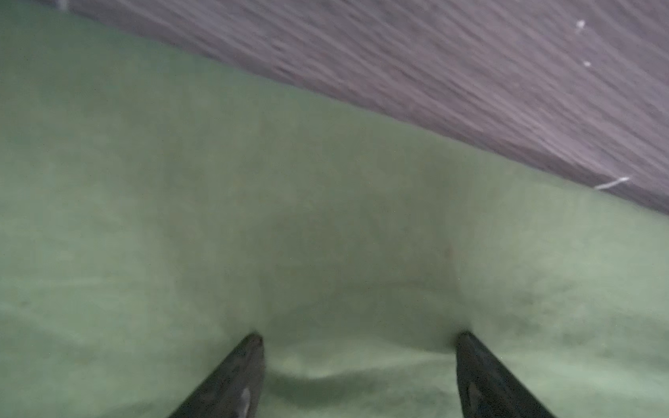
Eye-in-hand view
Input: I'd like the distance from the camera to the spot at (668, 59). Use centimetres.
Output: I'd say 8.7 centimetres.
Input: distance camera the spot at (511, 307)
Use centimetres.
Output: Somewhere near 10.2 centimetres.
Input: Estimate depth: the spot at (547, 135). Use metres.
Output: Roughly 0.090 metres from the viewpoint.
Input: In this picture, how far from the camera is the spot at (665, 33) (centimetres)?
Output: The camera is 8.5 centimetres from the spot at (665, 33).
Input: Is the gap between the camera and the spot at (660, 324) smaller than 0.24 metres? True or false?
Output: true
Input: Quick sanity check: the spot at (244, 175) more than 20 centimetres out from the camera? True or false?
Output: false
